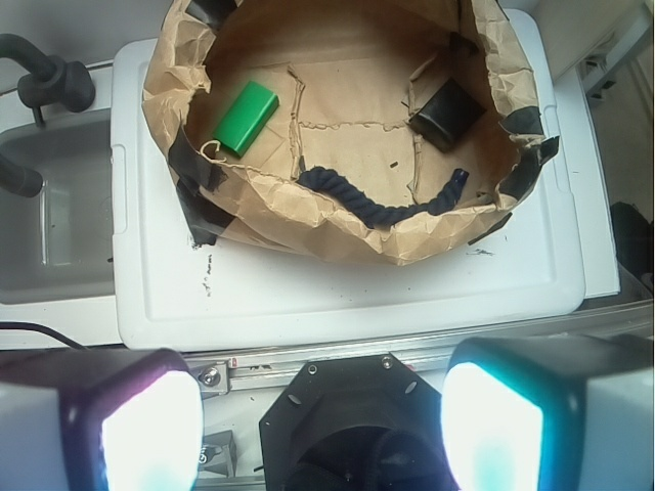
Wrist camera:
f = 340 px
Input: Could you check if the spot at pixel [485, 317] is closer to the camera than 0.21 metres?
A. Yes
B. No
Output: B
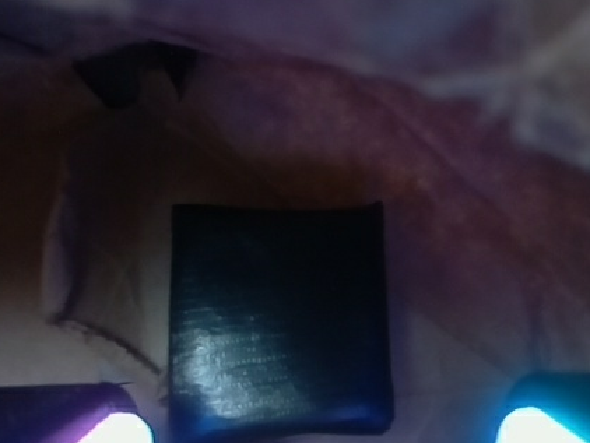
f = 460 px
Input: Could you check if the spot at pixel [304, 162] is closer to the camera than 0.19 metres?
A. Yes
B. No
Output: A
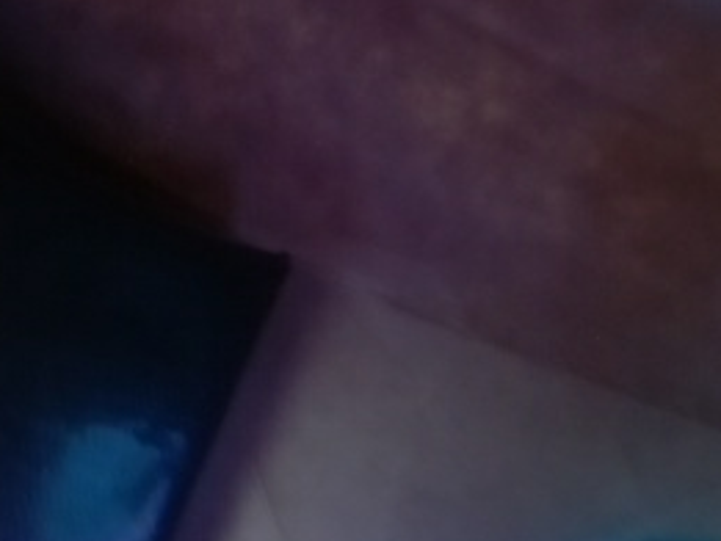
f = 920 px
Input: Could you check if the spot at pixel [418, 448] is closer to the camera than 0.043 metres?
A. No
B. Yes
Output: A
